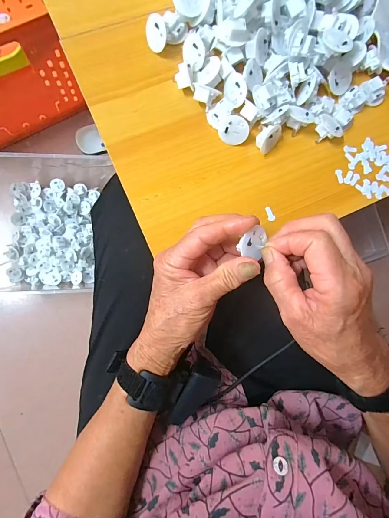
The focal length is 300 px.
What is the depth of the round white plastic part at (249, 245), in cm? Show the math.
Edge pixels: (258, 224), (248, 257)
Physical size ≈ 3.0 cm
Size in the image = √((258 − 248)² + (257 − 224)²) = 34 px
Depth = focal length × physical size / size in the image = 300 × 3.0 / 34 = 26.5 cm
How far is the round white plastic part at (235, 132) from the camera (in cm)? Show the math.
Edge pixels: (217, 130), (249, 130)
Physical size ≈ 3.6 cm
Size in the image = 249 − 217 = 32 px
Depth = focal length × physical size / size in the image = 300 × 3.6 / 32 = 33.8 cm
